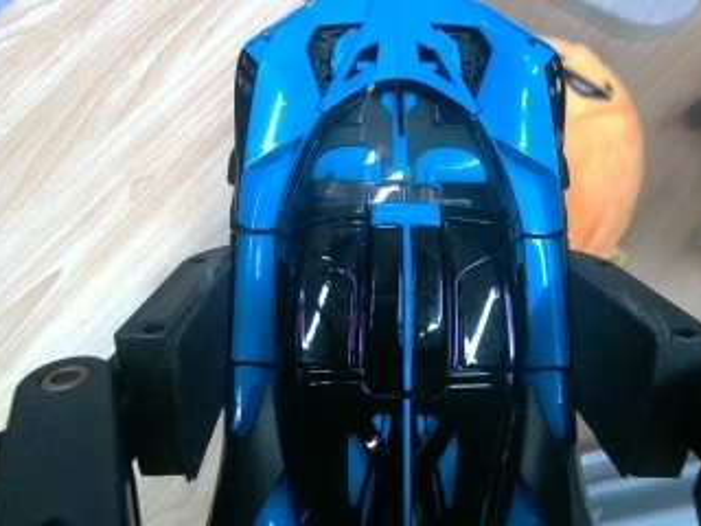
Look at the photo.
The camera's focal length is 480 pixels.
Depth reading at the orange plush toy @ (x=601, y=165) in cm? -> 21.3 cm.
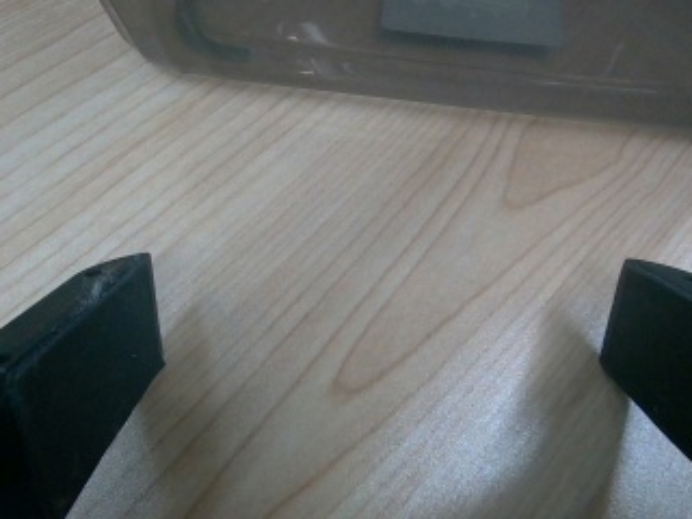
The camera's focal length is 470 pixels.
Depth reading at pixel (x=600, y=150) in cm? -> 12.1 cm.
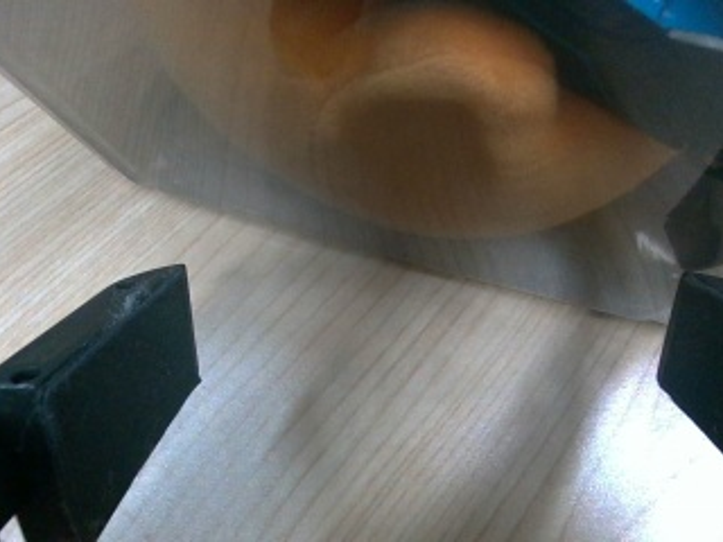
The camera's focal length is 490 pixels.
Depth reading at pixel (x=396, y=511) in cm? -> 11.2 cm.
